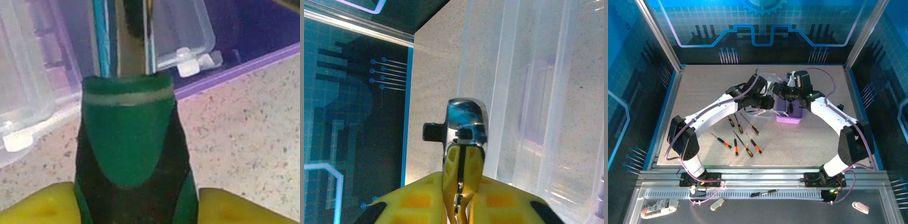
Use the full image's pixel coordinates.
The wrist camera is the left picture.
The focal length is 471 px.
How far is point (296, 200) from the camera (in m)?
0.34
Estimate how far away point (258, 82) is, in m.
0.34
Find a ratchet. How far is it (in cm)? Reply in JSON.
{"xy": [125, 129], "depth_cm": 7.4}
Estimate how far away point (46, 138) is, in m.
0.27
